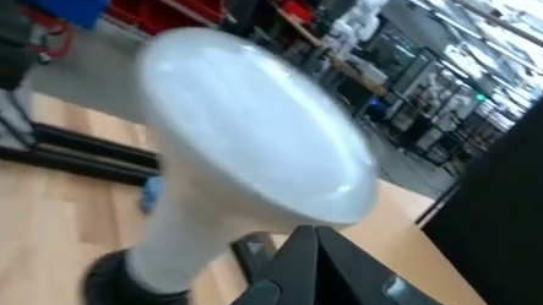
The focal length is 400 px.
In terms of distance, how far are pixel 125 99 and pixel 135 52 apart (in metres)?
0.910

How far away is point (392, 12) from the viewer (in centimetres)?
537.9

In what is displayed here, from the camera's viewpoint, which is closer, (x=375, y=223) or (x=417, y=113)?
(x=375, y=223)

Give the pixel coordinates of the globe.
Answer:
[286,210]

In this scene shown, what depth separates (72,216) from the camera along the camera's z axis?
1.533ft

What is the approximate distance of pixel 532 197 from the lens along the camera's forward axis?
3.540 feet

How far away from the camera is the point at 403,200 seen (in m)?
1.484

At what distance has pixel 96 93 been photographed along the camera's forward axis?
93.49 inches

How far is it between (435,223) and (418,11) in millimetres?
4758

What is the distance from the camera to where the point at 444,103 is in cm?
524.3

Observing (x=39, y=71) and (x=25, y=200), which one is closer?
(x=25, y=200)

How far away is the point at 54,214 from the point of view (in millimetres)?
452

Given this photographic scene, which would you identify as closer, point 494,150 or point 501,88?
point 494,150

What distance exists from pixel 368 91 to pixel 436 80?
84.71 inches

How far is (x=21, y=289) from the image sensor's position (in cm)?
36.0

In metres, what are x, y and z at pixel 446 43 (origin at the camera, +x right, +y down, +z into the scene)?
(2.301, -1.428, 5.210)

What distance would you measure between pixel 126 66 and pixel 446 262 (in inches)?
102.45

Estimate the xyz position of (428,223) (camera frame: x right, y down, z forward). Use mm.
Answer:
(509, 231, 1266)
